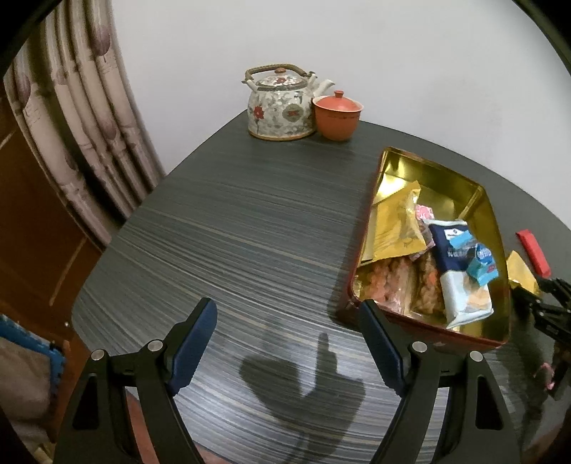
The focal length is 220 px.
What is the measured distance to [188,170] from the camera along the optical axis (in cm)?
32.9

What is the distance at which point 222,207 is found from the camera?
27.2 cm

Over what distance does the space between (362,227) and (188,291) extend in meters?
0.204

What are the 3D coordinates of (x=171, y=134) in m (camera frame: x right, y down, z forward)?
(-0.412, -0.389, 0.652)

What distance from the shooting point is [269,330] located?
0.596ft

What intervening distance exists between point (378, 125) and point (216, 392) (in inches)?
21.67

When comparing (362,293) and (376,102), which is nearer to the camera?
(362,293)

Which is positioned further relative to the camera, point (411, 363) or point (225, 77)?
point (225, 77)

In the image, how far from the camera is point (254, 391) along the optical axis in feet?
0.490

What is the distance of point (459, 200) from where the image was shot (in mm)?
263

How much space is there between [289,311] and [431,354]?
142 millimetres

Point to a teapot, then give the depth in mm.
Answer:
(280, 104), 314 mm

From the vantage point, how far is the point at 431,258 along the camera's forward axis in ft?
0.621

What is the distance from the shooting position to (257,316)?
19.0cm

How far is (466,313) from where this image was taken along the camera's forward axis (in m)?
0.132

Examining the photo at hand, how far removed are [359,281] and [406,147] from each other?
32.9 centimetres

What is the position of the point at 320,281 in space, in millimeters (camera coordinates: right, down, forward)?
(34, 38, 209)

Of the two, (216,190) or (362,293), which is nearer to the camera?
(362,293)
